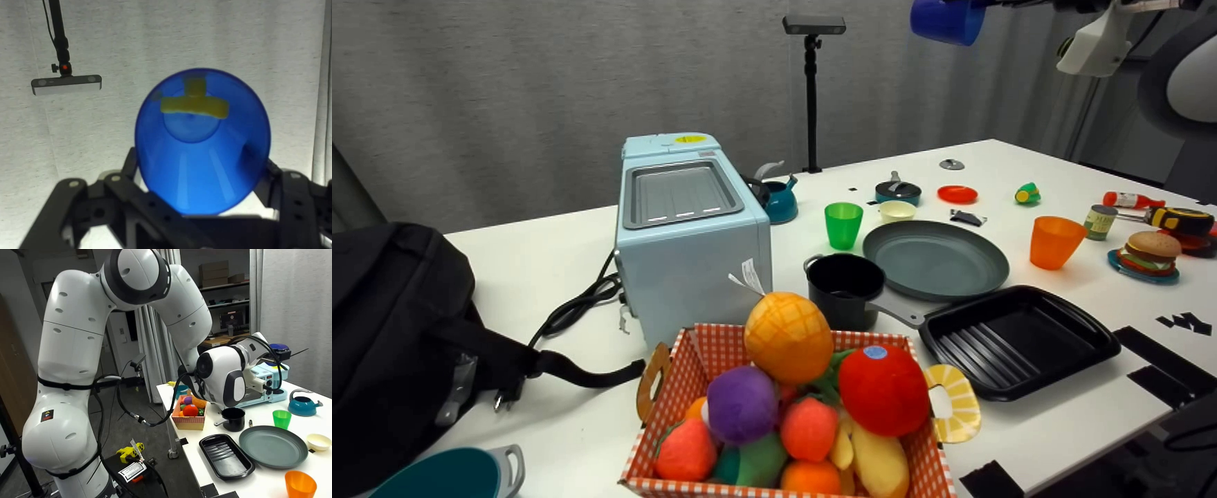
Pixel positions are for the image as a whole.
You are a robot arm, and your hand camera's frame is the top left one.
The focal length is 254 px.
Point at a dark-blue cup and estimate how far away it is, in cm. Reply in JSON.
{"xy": [197, 180], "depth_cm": 15.5}
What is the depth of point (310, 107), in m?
1.332
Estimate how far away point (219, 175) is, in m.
0.152
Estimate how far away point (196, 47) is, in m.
1.184
